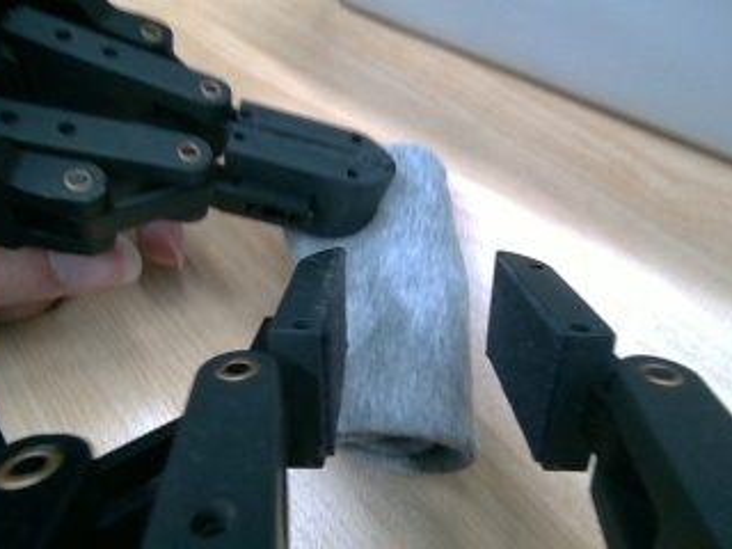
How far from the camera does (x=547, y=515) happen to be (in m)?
0.12

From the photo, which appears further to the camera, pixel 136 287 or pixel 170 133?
pixel 136 287

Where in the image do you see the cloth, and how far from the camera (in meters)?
[406,309], 0.112 meters

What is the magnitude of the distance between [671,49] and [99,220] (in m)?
0.15

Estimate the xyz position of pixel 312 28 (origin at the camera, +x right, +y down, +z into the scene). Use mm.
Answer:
(-24, -112, 226)

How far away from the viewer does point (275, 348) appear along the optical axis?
69mm

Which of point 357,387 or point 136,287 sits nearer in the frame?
point 357,387

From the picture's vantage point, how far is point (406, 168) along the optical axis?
139mm

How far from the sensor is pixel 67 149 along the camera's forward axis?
0.325 ft

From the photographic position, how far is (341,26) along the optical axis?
0.730 ft

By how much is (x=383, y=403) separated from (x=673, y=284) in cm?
9.4

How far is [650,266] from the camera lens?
0.14 meters

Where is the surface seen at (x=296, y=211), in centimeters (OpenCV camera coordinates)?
(-1.7, -1.5, 12.3)

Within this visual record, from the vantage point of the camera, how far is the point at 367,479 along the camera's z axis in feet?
0.42

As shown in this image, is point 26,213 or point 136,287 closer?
point 26,213

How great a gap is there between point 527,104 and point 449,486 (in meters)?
0.13

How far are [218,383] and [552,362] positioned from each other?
4.6 cm

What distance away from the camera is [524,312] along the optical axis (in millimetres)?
80
